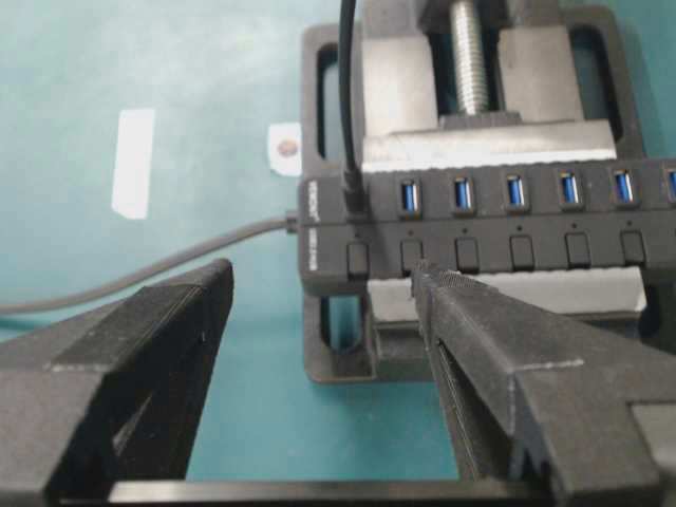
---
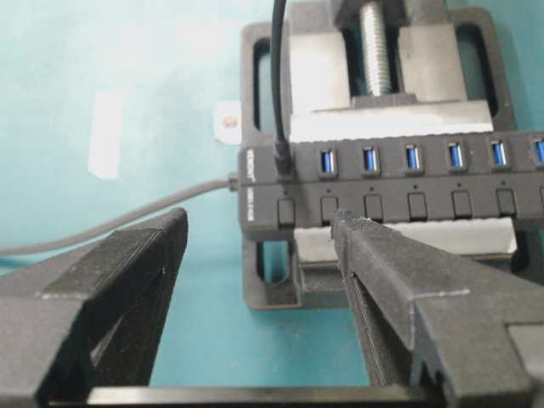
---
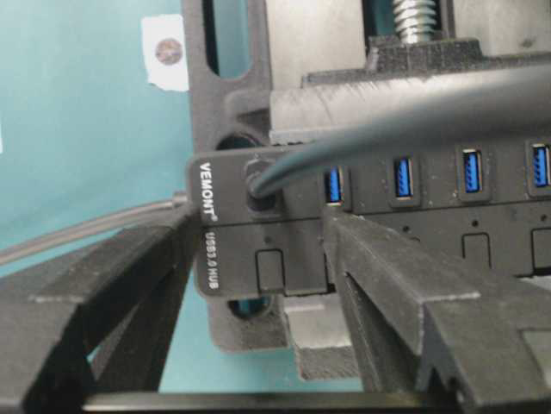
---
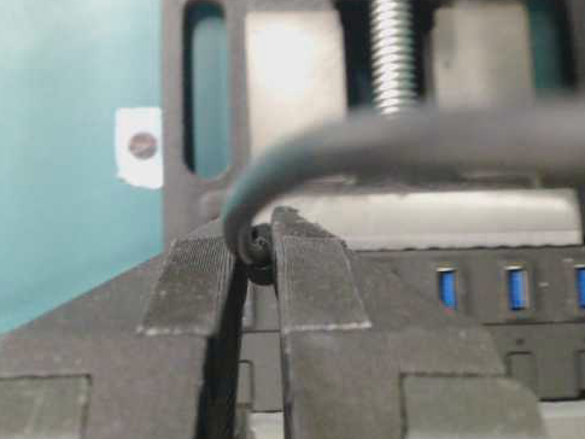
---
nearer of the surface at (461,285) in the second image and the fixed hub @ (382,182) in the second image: The surface at (461,285) in the second image.
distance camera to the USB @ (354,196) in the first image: 0.255 m.
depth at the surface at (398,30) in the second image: 0.331 m.
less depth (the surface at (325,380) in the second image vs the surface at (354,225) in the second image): The surface at (354,225) in the second image.
